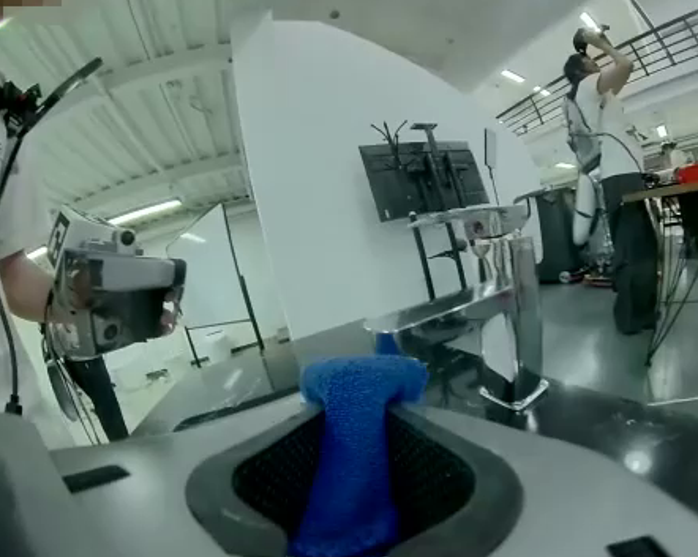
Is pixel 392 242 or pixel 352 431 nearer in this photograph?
pixel 352 431

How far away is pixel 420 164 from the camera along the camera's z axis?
6.043 feet

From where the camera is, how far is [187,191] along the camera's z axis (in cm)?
306.4

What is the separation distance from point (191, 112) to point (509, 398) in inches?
111.49

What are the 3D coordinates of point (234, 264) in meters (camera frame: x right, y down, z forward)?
(-0.779, -0.101, 1.544)

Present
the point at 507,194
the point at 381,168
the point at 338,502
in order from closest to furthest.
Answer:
the point at 338,502
the point at 381,168
the point at 507,194

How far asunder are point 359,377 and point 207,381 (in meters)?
0.470

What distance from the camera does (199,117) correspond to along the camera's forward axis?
189.0cm

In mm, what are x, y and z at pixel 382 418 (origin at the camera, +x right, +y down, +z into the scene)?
(14, 59, 91)

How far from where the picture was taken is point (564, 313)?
1.390 meters

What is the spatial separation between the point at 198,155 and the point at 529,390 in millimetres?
3442

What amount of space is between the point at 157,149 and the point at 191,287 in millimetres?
1617

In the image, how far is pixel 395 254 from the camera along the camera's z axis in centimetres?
206.5

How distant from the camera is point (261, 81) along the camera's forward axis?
0.919 metres

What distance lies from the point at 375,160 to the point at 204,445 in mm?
2001

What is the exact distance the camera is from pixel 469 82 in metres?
4.762

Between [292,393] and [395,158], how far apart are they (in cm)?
181.0

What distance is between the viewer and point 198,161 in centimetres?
258.6

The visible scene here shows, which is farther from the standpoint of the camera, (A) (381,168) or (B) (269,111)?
(A) (381,168)

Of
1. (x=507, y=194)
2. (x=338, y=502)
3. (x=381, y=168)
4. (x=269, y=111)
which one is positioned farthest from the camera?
(x=507, y=194)

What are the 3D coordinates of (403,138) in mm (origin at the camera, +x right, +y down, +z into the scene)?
(486, -1284, 1979)

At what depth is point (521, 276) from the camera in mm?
154

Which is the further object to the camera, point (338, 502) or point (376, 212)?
point (376, 212)
